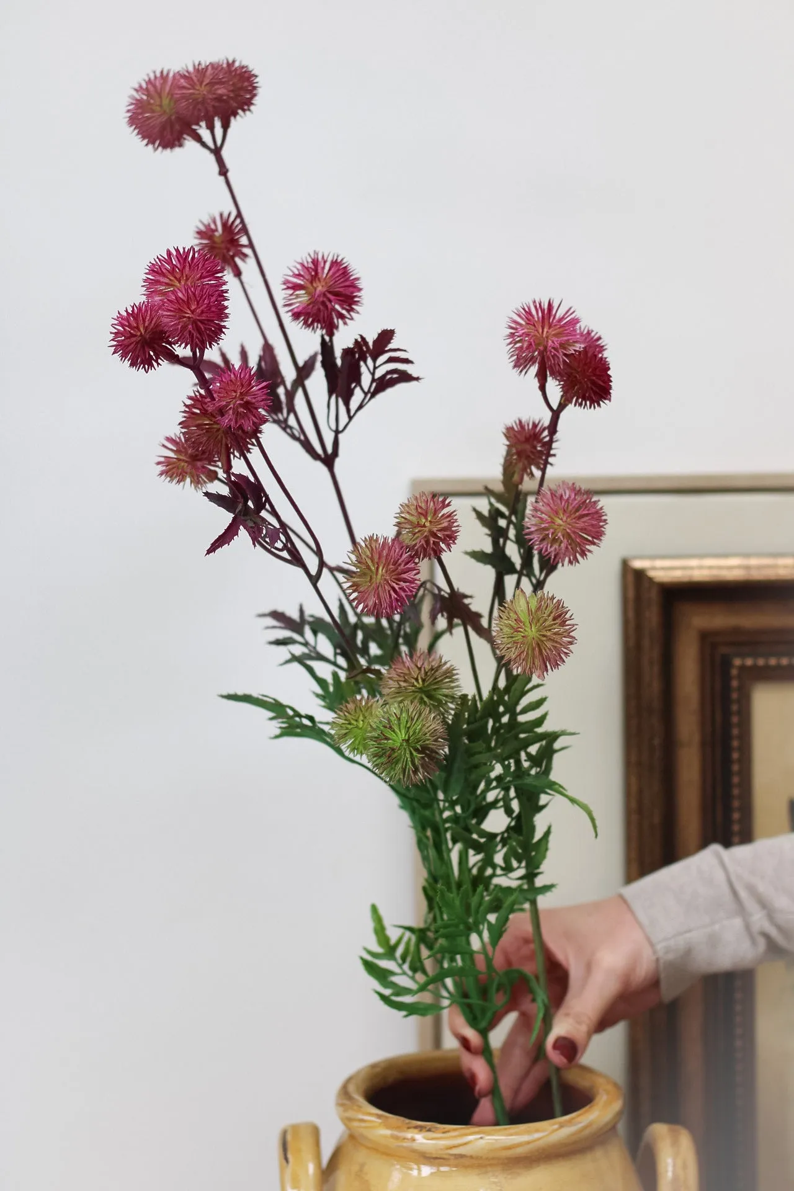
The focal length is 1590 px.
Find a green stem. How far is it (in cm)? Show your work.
Location: (538, 950)
Edge pixels: (521, 799), (557, 1116)
Size in pixels = sqrt((557 - 521)**2 + (1116 - 799)**2) = 319 px
Actual size ~ 19.5 cm
Distance from the camera = focal length * actual size / size in pixels = 1590 * 19.5 / 319 = 97.2 cm
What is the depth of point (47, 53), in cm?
127.8
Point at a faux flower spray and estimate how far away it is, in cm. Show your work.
Location: (382, 574)
Edge pixels: (196, 67), (561, 1110)
Size in pixels = sqrt((561 - 196)**2 + (1110 - 67)**2) = 1105 px
Actual size ~ 65.6 cm
Distance from the camera = focal length * actual size / size in pixels = 1590 * 65.6 / 1105 = 94.4 cm
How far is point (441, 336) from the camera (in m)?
1.287
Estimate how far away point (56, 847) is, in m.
1.270
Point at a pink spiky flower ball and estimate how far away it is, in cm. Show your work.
Location: (533, 633)
Edge pixels: (520, 587), (543, 678)
Size in pixels = sqrt((543 - 520)**2 + (678 - 587)**2) = 94 px
Actual size ~ 5.1 cm
Distance from the camera = focal length * actual size / size in pixels = 1590 * 5.1 / 94 = 86.3 cm
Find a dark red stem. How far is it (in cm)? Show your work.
Location: (283, 335)
Edge pixels: (212, 134), (355, 542)
Size in pixels = sqrt((355 - 212)**2 + (542 - 134)**2) = 432 px
Actual size ~ 26.5 cm
Distance from the camera = focal length * actual size / size in pixels = 1590 * 26.5 / 432 = 97.5 cm
